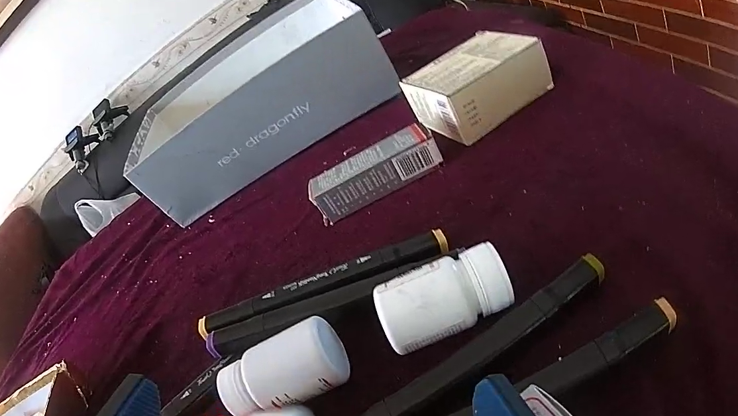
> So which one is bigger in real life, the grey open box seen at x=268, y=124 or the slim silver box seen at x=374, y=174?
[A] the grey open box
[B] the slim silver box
A
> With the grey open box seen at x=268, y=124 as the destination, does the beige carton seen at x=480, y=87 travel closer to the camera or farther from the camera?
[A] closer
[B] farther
B
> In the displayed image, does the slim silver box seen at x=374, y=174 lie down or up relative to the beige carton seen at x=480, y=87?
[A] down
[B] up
A
